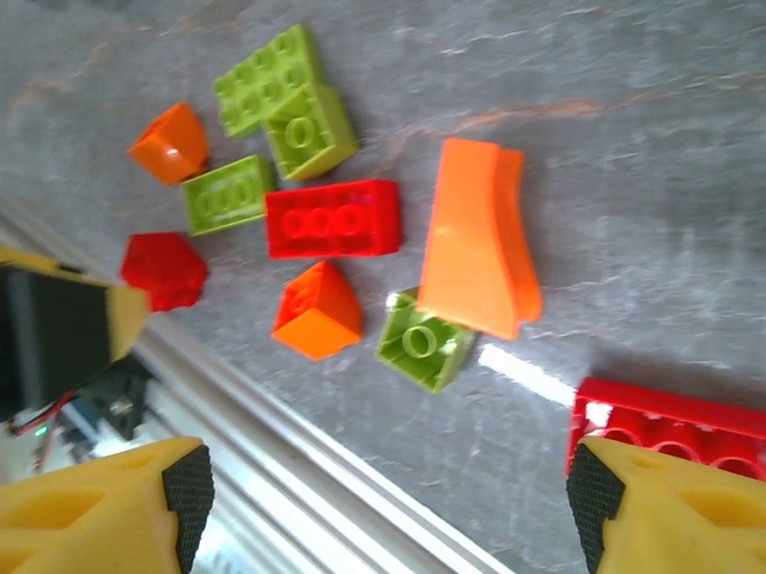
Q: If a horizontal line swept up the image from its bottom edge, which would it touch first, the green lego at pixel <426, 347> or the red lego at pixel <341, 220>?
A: the green lego
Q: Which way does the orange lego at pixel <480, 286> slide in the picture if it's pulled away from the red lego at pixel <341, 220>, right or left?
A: right
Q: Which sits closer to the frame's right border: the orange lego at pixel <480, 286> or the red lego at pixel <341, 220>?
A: the orange lego
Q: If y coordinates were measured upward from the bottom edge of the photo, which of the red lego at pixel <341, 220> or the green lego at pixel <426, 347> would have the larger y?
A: the red lego
